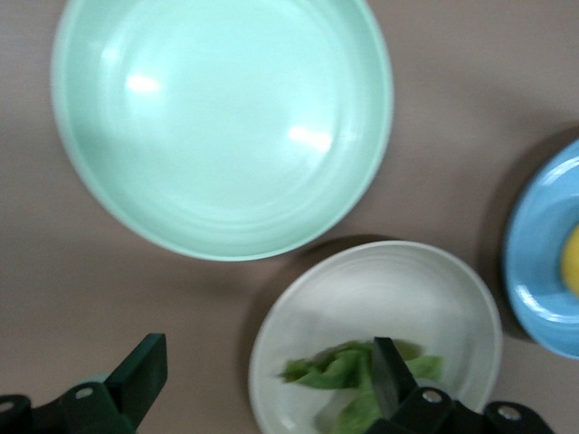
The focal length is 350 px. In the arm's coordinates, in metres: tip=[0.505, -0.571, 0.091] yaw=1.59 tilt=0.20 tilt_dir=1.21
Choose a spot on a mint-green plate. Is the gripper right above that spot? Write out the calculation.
Mint-green plate: at (223, 124)
Where the gripper would land: (253, 284)
Gap right in the image: about -0.016 m
Gap up in the image: about 0.114 m
Image right, in the arm's axes = (cos(yaw), sin(yaw)) = (cos(1.59), sin(1.59)) = (-0.019, 1.000)
Image up, in the arm's axes = (-sin(yaw), cos(yaw)) = (-1.000, -0.019)
Move = gap right * image right + gap up * image up = -0.016 * (-0.019, 1.000) + 0.114 * (-1.000, -0.019) = (-0.114, -0.018) m
Target = tip + move = (0.505, -0.571) + (-0.114, -0.018) = (0.391, -0.589) m
Distance to move = sqrt((-0.114)^2 + (-0.018)^2) = 0.115 m
Lined up (within 0.02 m)? 0.115 >= 0.02, so no
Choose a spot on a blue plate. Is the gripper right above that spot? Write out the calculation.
Blue plate: at (545, 217)
Where the gripper would land: (253, 284)
Gap right in the image: about 0.240 m
Gap up in the image: about 0.039 m
Image right, in the arm's axes = (cos(yaw), sin(yaw)) = (cos(1.59), sin(1.59)) = (-0.019, 1.000)
Image up, in the arm's axes = (-sin(yaw), cos(yaw)) = (-1.000, -0.019)
Move = gap right * image right + gap up * image up = 0.240 * (-0.019, 1.000) + 0.039 * (-1.000, -0.019) = (-0.044, 0.239) m
Target = tip + move = (0.505, -0.571) + (-0.044, 0.239) = (0.461, -0.332) m
Distance to move = sqrt((-0.044)^2 + 0.239^2) = 0.243 m
Lined up (within 0.02 m)? 0.243 >= 0.02, so no
